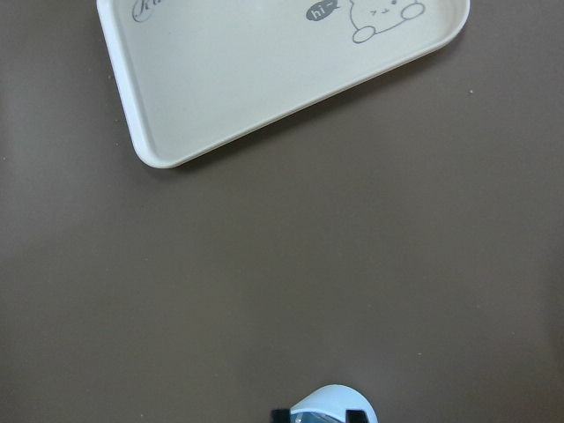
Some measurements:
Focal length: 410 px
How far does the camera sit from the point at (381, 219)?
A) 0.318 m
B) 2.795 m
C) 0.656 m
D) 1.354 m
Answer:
A
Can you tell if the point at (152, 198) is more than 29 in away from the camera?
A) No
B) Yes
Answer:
A
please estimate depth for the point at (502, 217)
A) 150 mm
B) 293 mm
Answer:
B
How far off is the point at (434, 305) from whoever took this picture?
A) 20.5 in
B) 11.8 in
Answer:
B
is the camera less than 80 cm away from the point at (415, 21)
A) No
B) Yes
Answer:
B
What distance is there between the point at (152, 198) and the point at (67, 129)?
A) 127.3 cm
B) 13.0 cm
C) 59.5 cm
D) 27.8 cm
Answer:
B
